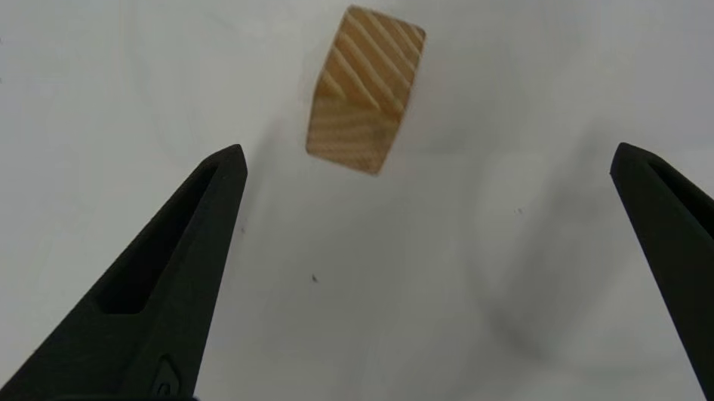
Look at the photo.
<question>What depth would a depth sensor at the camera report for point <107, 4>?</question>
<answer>Point <107, 4> sits about 14.9 cm away.</answer>
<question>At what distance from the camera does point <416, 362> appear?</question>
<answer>Depth: 18.2 cm.</answer>
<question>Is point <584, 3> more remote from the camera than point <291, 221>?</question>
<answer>No</answer>
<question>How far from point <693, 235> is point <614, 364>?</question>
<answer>Roughly 11.5 cm in a straight line.</answer>
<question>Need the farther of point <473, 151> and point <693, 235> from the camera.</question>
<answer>Point <473, 151> lies farther out.</answer>
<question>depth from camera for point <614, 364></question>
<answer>Estimated at 17.8 cm.</answer>
